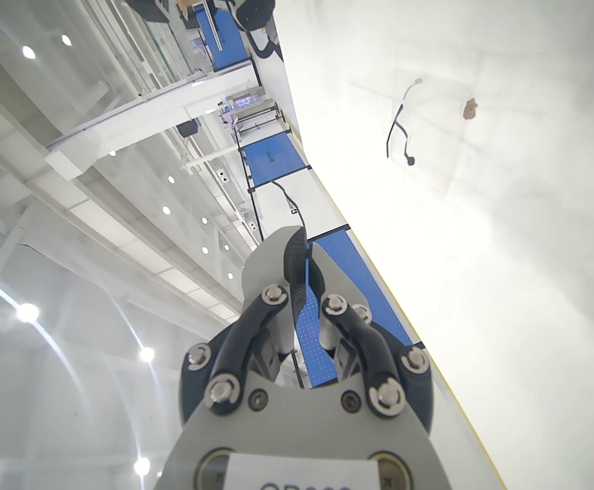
What's the depth to the surface at (253, 66)?
a) 150.1 in b) 70.2 in
a
Estimate the distance from the camera to the surface at (130, 70).
a) 288.7 in b) 157.4 in
b
In this image, which is closer: the surface at (503, 38) or the surface at (303, 12)?
a) the surface at (503, 38) b) the surface at (303, 12)
a
